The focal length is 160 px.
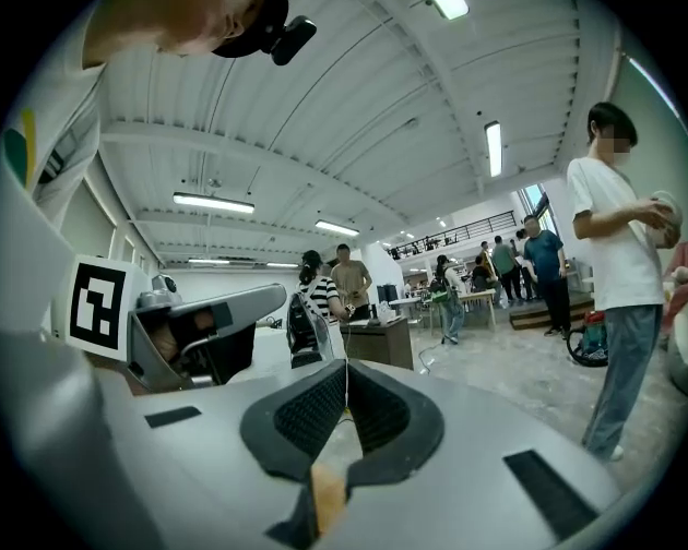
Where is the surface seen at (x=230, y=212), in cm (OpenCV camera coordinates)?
(-213.0, -118.5, 266.7)

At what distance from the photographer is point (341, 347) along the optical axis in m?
1.292

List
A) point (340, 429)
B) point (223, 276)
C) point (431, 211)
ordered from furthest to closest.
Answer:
point (223, 276) > point (431, 211) > point (340, 429)

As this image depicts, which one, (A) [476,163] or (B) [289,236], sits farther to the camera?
(B) [289,236]

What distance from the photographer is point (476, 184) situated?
2.547 meters

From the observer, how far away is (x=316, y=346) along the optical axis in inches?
45.84

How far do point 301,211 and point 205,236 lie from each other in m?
2.479

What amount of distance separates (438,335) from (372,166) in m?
3.252

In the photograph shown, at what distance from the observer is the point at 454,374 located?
56.83 inches

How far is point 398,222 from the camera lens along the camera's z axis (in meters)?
3.856

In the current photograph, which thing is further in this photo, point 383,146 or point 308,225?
point 308,225

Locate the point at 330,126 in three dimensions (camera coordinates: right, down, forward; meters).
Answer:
(-0.154, -1.624, 1.441)

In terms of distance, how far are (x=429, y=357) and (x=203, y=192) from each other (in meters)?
4.195

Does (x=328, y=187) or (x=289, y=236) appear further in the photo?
(x=289, y=236)

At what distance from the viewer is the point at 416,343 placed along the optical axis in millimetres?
2761

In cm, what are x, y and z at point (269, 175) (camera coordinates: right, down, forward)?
(-106.1, -141.5, 202.5)

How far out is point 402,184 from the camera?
264.9 cm

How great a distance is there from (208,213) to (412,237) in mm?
5420

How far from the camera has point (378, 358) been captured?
1410 mm

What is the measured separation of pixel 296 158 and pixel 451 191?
3025 mm

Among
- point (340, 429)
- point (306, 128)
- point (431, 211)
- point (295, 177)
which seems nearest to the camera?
point (340, 429)

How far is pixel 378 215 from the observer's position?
3.744 metres

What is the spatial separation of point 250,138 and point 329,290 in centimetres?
188.6
